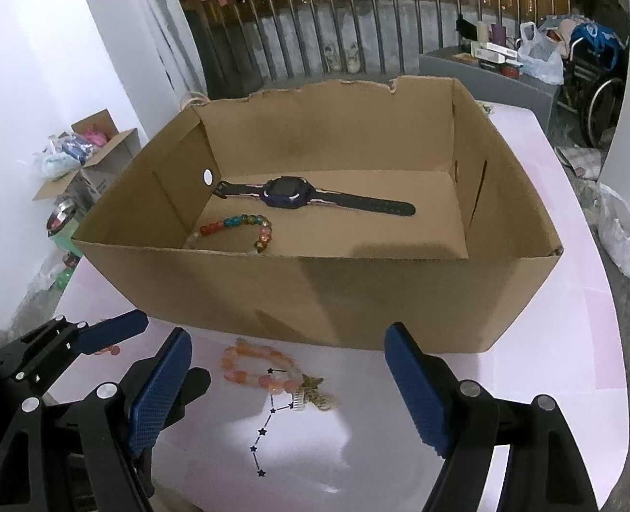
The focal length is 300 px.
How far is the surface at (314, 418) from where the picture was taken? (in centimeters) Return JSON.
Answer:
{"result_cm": 17.9}
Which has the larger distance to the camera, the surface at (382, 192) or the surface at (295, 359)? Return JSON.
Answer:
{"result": "surface at (382, 192)"}
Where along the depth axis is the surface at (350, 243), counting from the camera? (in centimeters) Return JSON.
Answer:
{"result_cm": 27.0}
